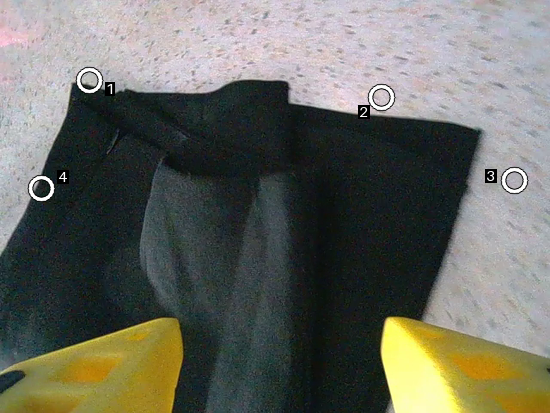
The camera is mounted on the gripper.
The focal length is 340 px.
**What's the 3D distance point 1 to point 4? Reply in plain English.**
Looks like 9.6 centimetres.

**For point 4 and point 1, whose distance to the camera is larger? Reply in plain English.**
It would be point 1.

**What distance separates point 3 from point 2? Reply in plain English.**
It's about 7.0 centimetres.

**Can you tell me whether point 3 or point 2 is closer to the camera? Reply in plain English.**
Point 3 is the nearer one.

